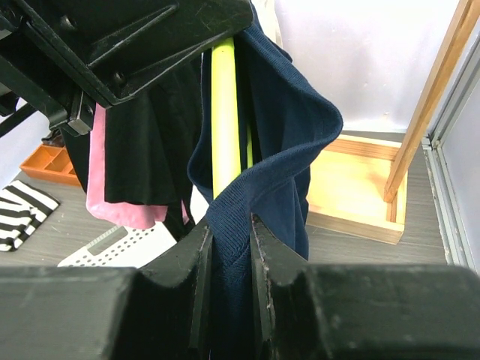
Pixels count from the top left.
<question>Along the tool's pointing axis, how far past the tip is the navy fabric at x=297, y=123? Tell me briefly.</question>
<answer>Approx. 5.9 cm.</answer>
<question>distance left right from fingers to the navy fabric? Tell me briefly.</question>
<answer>Maybe 3.9 cm right.</answer>
